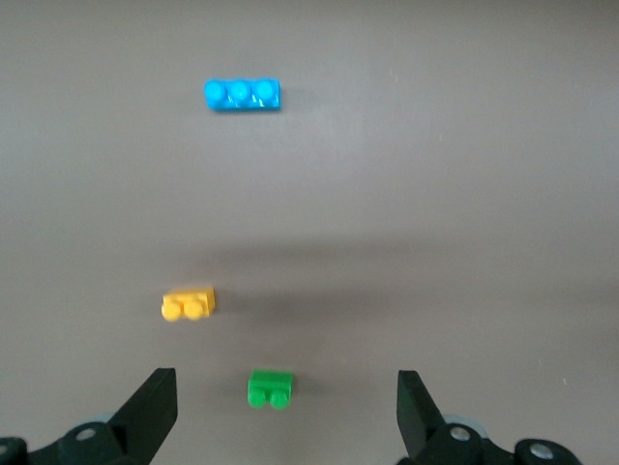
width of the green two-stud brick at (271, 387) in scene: 6 cm
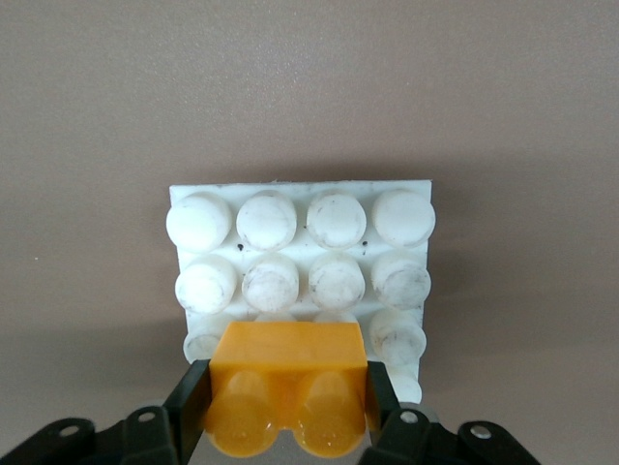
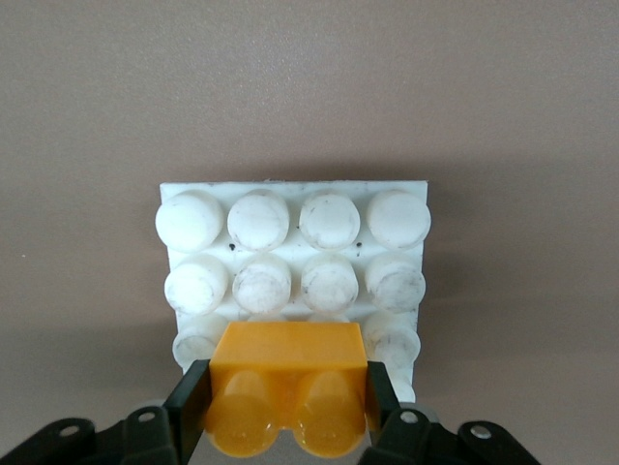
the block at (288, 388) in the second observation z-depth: 14 cm
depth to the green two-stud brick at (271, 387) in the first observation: 56 cm
